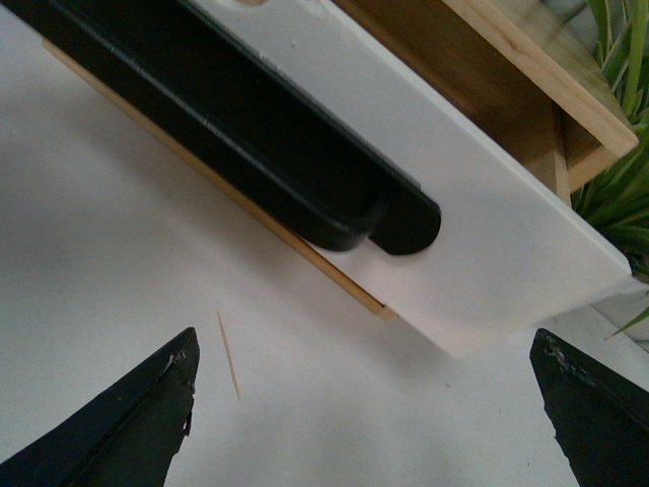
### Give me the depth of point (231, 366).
0.247m

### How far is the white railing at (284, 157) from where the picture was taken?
no white railing visible

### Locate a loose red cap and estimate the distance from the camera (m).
not found

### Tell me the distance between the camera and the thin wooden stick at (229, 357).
0.250m

